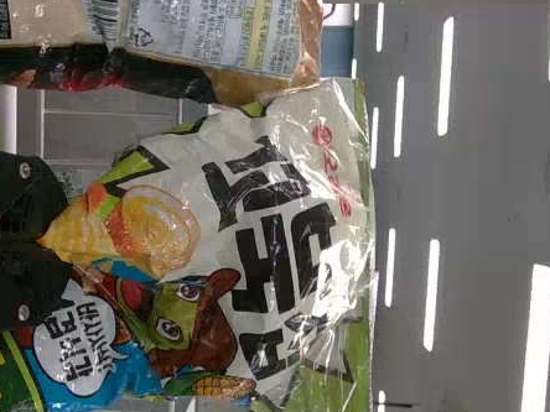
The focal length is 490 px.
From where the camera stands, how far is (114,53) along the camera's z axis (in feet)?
0.672

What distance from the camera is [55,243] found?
0.490 ft

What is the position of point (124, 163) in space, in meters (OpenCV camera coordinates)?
(-0.056, -0.016, 0.179)

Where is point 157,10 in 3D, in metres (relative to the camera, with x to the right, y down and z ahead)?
(-0.047, -0.079, 0.198)

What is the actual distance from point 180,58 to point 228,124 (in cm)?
3.7

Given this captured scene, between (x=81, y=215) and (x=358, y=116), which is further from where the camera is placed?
(x=358, y=116)

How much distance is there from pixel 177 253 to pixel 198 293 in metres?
0.019

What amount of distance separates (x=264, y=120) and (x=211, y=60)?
0.119 feet

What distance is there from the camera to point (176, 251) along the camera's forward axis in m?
0.169

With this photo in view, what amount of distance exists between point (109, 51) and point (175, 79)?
0.101ft

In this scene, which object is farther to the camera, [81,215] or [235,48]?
[235,48]

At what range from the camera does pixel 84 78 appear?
21.3 centimetres

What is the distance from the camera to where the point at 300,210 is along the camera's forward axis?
19.5 centimetres

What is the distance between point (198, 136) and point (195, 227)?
41 mm

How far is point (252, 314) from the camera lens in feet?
0.597

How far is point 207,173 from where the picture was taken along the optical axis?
0.182 metres

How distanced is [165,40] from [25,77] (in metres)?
0.059

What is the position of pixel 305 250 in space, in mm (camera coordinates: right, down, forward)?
(12, 18, 195)

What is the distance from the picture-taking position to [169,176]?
177mm

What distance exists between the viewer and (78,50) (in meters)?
0.199
